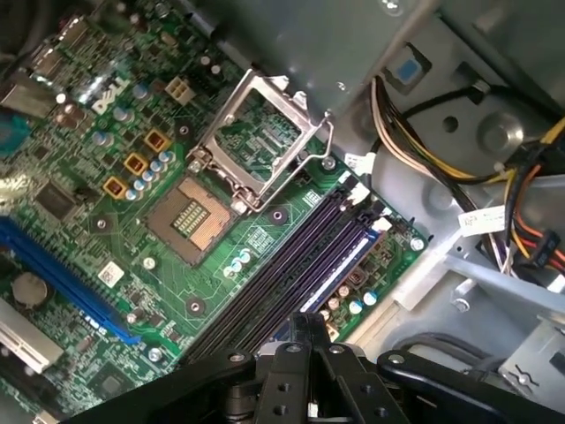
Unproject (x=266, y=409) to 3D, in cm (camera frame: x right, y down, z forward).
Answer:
(-0.4, 4.3, 7.8)

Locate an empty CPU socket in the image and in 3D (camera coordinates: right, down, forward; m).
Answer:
(199,216), at (-0.050, 0.000, 0.209)

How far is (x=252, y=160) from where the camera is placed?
0.208 metres

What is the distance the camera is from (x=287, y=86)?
7.11 inches

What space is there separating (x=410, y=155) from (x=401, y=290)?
0.277ft

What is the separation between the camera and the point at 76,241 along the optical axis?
210 mm

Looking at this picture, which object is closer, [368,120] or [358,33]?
[358,33]

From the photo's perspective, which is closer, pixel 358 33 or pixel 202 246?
pixel 358 33

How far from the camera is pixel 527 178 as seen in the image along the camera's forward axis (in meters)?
0.167

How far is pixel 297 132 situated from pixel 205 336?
0.132m

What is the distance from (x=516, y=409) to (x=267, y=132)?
170 millimetres

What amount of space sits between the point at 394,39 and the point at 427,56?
14.7cm

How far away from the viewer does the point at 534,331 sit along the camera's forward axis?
171 mm

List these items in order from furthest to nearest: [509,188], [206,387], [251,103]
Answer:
1. [251,103]
2. [509,188]
3. [206,387]

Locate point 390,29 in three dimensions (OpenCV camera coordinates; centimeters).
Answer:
(2.7, -4.7, 8.7)

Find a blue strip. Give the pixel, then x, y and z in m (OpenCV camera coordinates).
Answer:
[345,261], at (0.034, 0.025, 0.191)

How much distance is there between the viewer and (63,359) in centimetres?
21.3

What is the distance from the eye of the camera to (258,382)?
4.11 inches

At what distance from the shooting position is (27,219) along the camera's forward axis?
0.683ft
